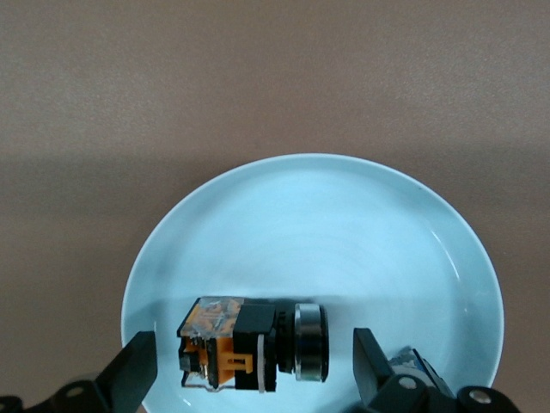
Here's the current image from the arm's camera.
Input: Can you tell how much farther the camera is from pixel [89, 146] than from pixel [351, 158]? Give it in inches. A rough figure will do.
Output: 1 inch
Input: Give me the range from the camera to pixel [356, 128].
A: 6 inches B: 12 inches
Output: A
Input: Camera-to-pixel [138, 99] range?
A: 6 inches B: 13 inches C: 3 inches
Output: A
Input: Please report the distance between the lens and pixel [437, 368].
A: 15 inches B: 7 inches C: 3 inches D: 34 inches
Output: B
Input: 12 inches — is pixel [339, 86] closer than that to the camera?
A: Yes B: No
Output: A
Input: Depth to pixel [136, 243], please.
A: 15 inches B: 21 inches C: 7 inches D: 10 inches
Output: C
